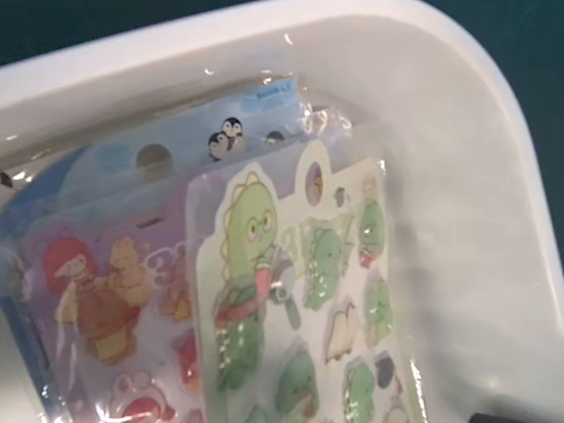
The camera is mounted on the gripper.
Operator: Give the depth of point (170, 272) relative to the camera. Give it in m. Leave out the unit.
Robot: 0.131
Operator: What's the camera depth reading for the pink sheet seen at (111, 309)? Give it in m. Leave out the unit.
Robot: 0.130
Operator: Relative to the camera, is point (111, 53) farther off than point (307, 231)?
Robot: No.
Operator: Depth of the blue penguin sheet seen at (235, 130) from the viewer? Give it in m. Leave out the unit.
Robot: 0.130
